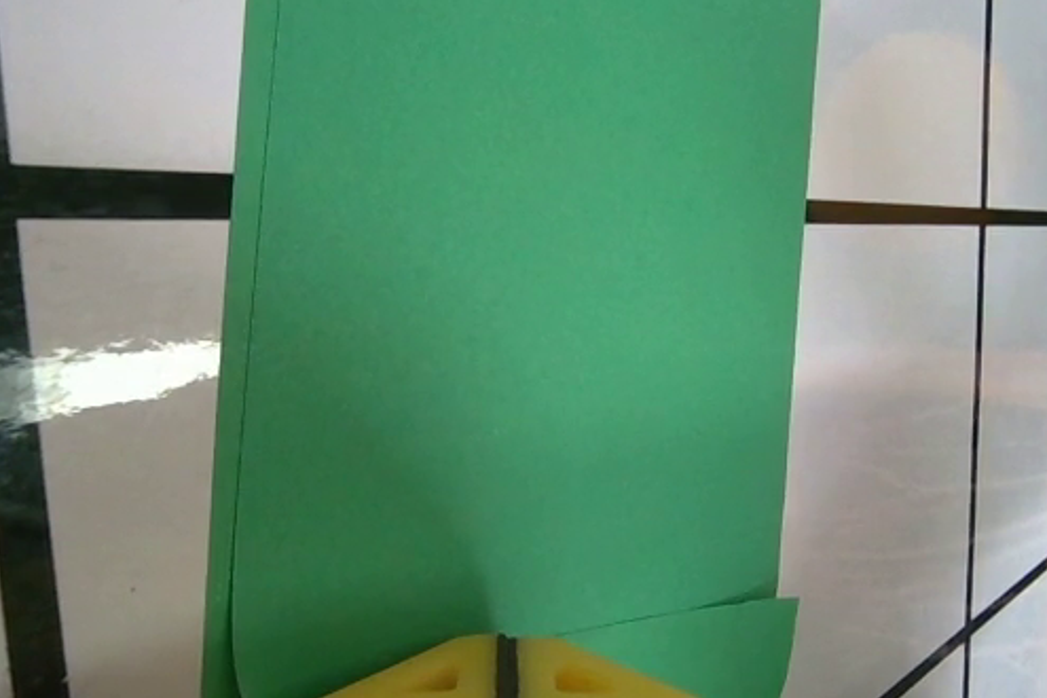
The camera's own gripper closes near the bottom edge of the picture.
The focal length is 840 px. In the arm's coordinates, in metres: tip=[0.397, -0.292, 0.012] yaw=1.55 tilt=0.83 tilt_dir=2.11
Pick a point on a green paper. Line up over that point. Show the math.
Green paper: at (525, 144)
Where the gripper would land: (484, 667)
Offset right in the picture ~ 0.005 m
Offset up in the picture ~ 0.060 m
Picture right, in the arm's axes = (cos(yaw), sin(yaw)) = (cos(1.55), sin(1.55)) = (0.021, 1.000)
Picture up, in the arm's axes = (-sin(yaw), cos(yaw)) = (-1.000, 0.021)
Move = offset right * picture right + offset up * picture up = 0.005 * (0.021, 1.000) + 0.060 * (-1.000, 0.021) = (-0.060, 0.006) m
New position = tip + move = (0.397, -0.292) + (-0.060, 0.006) = (0.337, -0.286) m
Length of the move = sqrt((-0.060)**2 + 0.006**2) = 0.060 m
Lined up before moving (within 0.02 m)? 0.060 >= 0.02, so no
